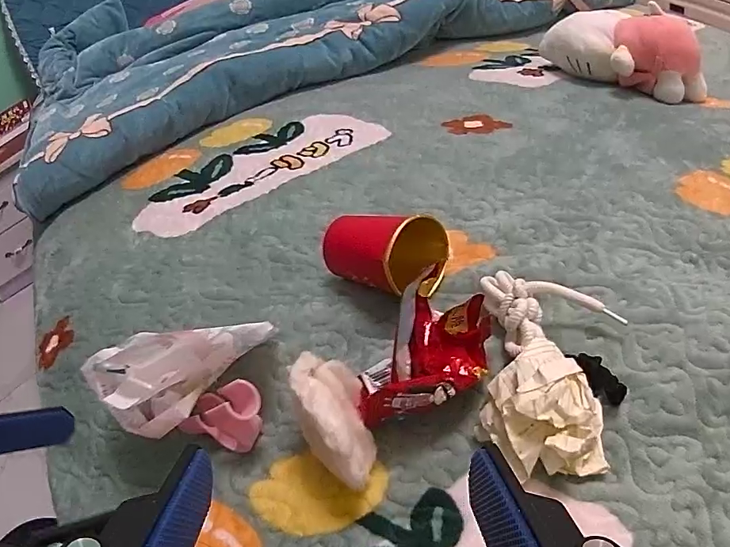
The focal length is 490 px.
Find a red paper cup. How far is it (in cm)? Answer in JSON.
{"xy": [384, 254], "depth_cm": 32.7}
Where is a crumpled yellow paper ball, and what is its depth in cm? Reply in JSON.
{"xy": [547, 420], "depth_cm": 22.4}
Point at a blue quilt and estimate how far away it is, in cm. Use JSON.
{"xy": [273, 32], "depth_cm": 86.7}
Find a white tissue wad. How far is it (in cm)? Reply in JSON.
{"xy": [333, 420], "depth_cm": 23.8}
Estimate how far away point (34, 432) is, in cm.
18.8
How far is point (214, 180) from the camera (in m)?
0.599
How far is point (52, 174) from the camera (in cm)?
65.3
